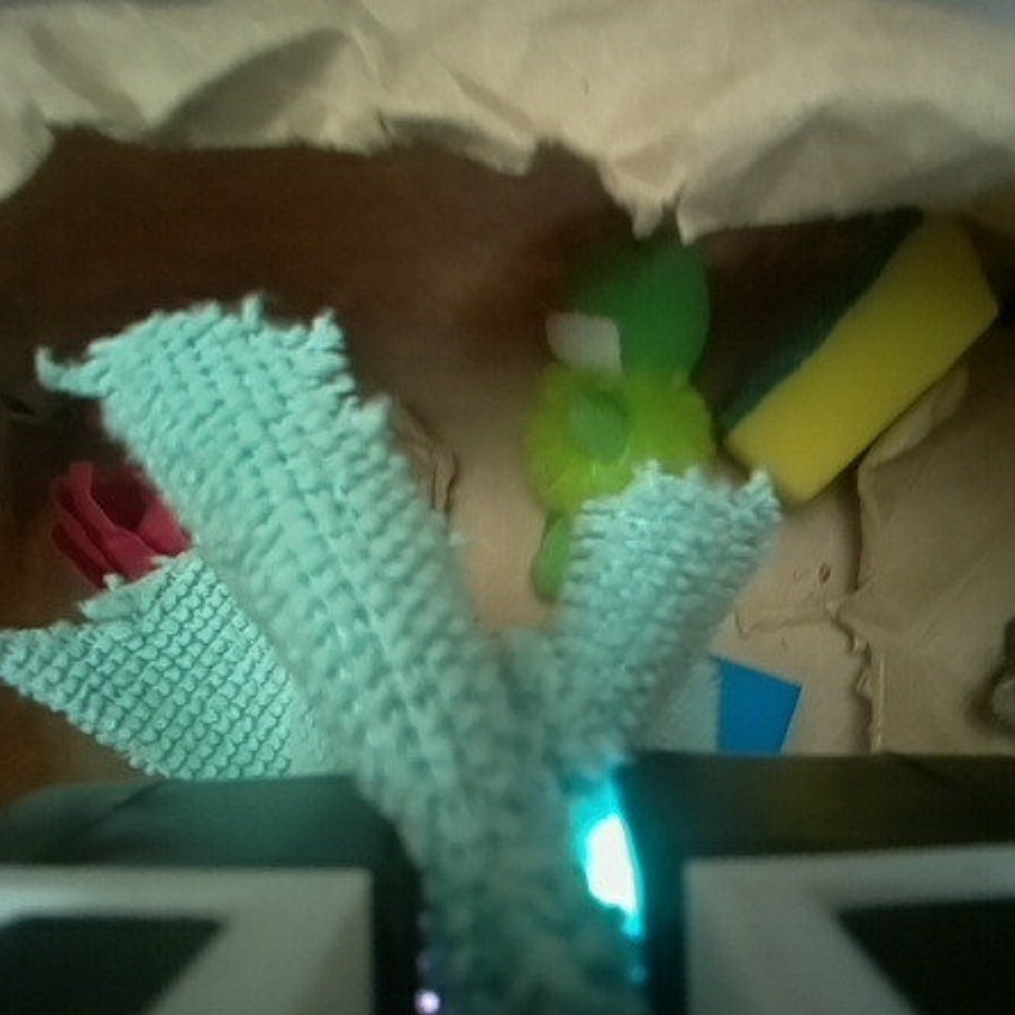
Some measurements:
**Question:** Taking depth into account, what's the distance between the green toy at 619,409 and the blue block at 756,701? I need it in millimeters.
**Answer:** 76 millimeters

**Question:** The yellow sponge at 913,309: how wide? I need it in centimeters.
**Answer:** 2.7 centimeters

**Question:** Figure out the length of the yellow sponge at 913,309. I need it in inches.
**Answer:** 2.4 inches

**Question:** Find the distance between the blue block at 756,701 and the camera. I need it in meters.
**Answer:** 0.177 meters

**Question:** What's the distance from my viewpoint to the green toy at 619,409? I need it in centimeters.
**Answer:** 16.0 centimeters

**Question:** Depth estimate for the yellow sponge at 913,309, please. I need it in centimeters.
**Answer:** 14.9 centimeters

